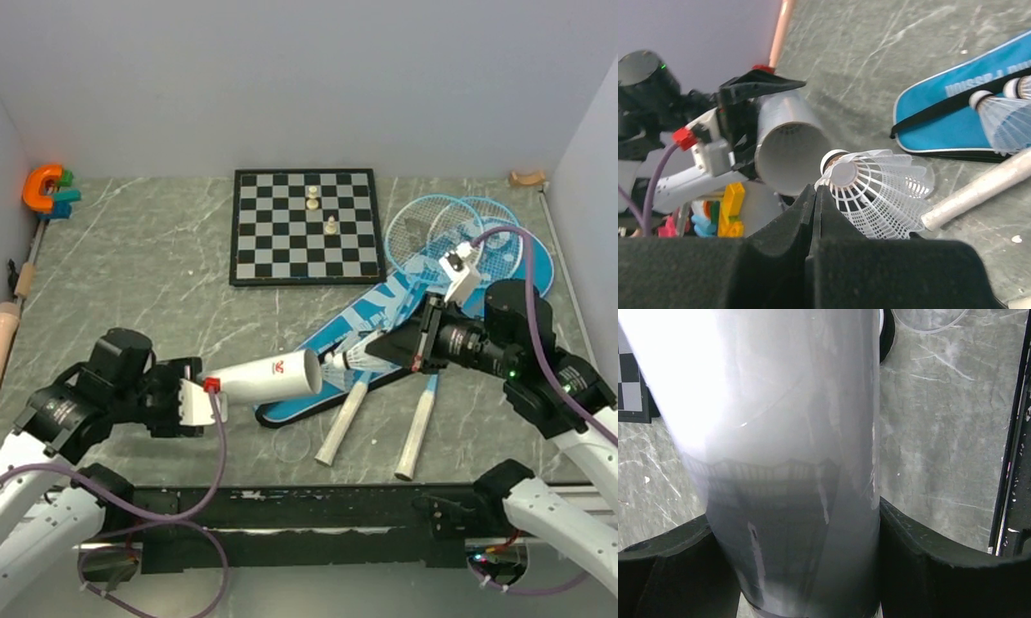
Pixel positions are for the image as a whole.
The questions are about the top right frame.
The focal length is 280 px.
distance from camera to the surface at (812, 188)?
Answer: 5.3 inches.
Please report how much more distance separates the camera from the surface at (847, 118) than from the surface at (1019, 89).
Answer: 9.8 inches.
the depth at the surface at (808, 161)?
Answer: 9.8 inches.
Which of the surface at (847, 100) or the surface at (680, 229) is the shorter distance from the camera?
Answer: The surface at (847, 100).
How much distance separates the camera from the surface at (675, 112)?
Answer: 14.8 inches.
